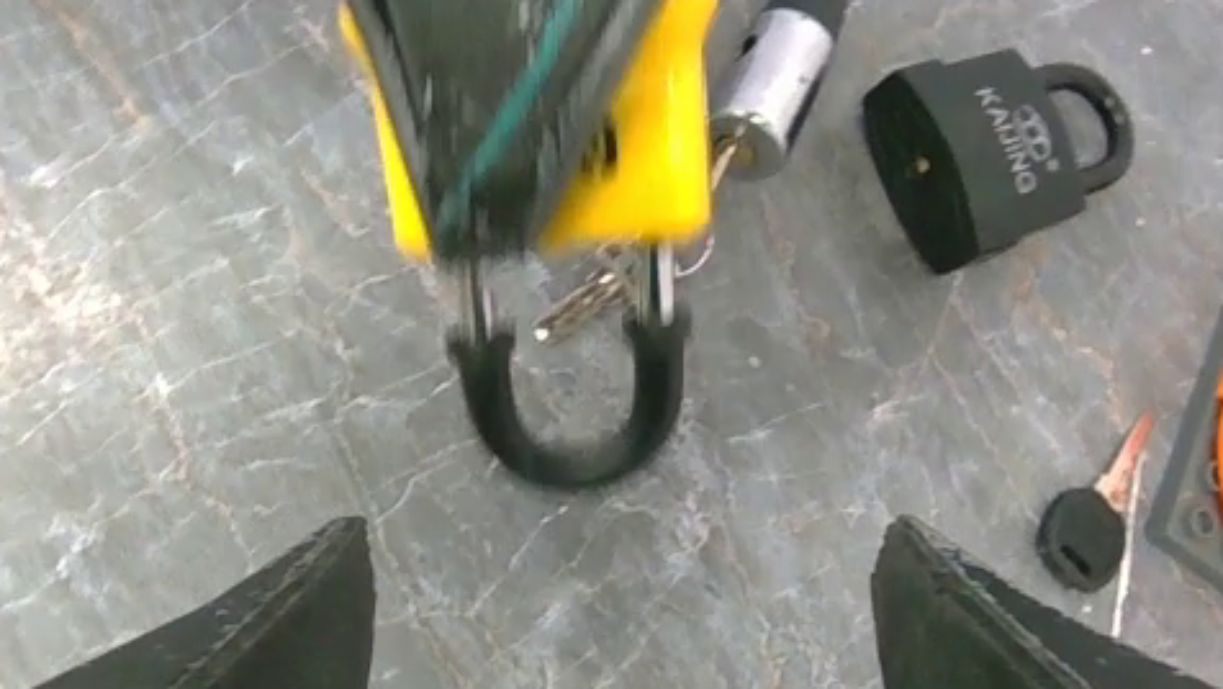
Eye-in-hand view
Scrolling through this picture from its upper end, which of the loose black-headed key seen at (1085,533) or the black padlock do you come across first?
the black padlock
Working up from the photo's lower edge, would the loose black-headed key seen at (1085,533) be met sooner than the black padlock?
yes
On a centred gripper, which side is a bumper pad against the black padlock least needed, right or left?
left
